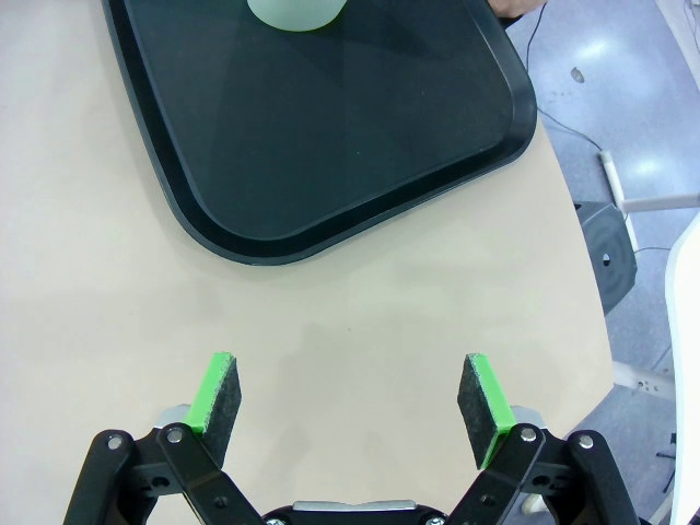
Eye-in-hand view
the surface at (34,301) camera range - 18.9 cm
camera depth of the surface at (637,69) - 152.3 cm
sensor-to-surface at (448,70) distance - 25.6 cm
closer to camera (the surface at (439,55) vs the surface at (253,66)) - the surface at (253,66)
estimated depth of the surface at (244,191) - 22.2 cm
